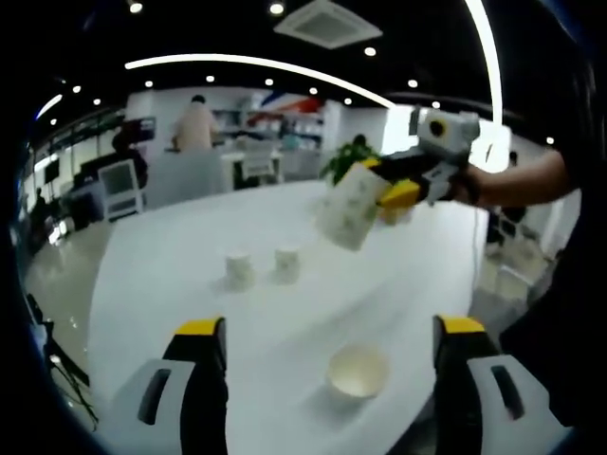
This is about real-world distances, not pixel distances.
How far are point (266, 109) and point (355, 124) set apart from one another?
9.572 ft

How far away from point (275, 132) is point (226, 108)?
5.078ft

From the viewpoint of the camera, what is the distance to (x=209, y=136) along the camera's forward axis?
183.4 cm

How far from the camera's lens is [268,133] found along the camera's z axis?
15.675 ft

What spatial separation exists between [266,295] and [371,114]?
257.08 inches

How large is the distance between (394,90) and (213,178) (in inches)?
203.07

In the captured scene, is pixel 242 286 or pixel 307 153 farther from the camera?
pixel 307 153

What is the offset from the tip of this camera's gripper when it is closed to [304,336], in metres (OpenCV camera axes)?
(-0.035, 0.136, 0.207)

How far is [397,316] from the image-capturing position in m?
0.391

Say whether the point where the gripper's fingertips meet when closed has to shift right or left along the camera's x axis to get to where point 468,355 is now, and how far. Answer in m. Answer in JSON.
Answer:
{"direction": "right", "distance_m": 0.064}

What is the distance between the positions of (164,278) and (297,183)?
1080mm

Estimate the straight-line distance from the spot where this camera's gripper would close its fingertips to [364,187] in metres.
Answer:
0.138

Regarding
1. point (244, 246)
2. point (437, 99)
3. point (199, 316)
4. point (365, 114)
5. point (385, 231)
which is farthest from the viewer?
point (365, 114)

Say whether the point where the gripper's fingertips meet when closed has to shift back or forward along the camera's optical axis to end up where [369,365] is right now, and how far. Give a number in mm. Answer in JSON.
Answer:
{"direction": "forward", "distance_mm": 77}

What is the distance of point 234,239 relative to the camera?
1.981ft

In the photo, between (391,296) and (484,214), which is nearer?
(391,296)

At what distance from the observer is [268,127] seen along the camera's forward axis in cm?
472.1

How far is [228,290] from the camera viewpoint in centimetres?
40.5

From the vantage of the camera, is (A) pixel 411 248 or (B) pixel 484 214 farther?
(B) pixel 484 214

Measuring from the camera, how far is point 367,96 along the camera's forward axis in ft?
14.838

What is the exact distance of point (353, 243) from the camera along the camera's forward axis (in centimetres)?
23.0

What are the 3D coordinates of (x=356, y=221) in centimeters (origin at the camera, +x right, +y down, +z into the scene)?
(3.3, -1.3, 21.9)

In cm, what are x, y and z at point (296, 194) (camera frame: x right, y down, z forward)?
(-16.5, -21.7, 111.0)

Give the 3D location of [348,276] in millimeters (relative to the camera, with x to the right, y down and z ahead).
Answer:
(58, 108, 506)

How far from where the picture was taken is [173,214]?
28.68 inches

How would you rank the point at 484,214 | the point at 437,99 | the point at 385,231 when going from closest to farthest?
the point at 385,231 < the point at 484,214 < the point at 437,99

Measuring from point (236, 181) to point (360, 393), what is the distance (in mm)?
2954
